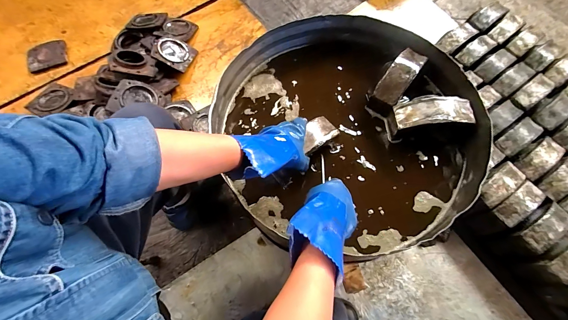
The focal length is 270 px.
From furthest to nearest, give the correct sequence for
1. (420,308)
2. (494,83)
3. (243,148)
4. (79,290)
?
(494,83)
(420,308)
(243,148)
(79,290)

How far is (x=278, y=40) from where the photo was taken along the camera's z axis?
2.238 feet

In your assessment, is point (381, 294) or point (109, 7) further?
point (109, 7)

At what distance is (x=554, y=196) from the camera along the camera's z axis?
2.409 feet

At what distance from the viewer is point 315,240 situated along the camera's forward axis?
0.333 m

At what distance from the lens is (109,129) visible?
0.295 meters

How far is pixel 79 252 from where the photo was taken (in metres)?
0.282

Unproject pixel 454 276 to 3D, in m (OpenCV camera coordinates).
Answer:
(0.478, 0.327, 0.760)

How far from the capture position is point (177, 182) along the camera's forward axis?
36.8 cm

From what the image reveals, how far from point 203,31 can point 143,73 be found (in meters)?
0.370

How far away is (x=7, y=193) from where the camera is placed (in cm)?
21.3

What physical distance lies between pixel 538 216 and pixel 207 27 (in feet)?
4.298

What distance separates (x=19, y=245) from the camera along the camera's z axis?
22.0cm

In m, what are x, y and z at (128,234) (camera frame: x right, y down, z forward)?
(-0.264, 0.126, 0.458)

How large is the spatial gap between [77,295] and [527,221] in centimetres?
93.4

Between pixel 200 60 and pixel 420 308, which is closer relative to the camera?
pixel 420 308

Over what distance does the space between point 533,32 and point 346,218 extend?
1062 millimetres

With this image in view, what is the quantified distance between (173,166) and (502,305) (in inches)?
35.53

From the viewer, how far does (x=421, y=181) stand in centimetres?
58.5

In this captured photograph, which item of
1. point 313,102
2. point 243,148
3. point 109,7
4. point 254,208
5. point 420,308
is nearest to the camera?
point 243,148

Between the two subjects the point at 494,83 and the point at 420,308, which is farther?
the point at 494,83

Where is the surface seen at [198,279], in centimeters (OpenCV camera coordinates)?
(-24.8, 34.5, 78.2)

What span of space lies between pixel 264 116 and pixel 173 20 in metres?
0.832
